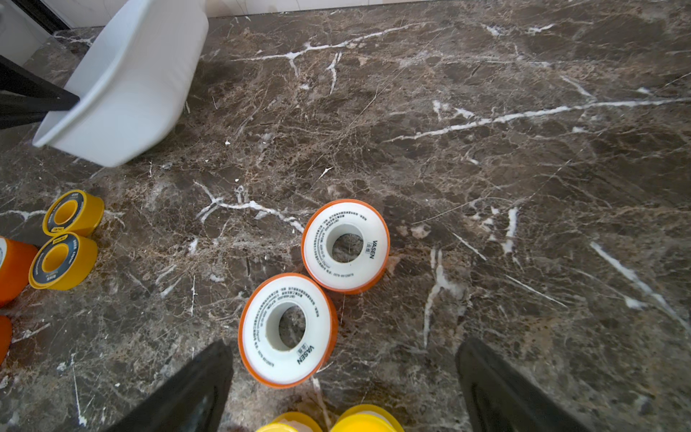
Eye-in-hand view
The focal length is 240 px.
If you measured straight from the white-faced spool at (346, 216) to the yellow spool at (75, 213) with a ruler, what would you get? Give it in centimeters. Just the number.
31.1
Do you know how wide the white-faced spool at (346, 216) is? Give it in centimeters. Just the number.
7.1
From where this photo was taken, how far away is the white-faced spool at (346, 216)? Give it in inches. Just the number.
8.0
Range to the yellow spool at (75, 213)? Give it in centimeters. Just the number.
27.1
